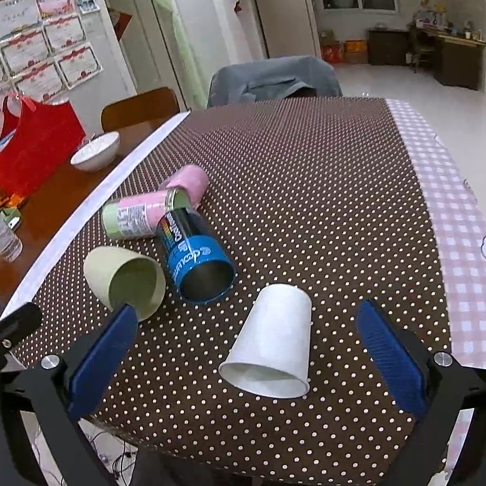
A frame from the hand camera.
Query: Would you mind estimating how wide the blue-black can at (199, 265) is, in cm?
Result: Roughly 6.3 centimetres
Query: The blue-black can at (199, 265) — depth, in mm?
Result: Roughly 277 millimetres
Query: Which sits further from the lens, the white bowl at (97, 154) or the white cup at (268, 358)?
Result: The white bowl
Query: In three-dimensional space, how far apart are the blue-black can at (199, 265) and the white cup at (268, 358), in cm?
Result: Roughly 12.6 centimetres
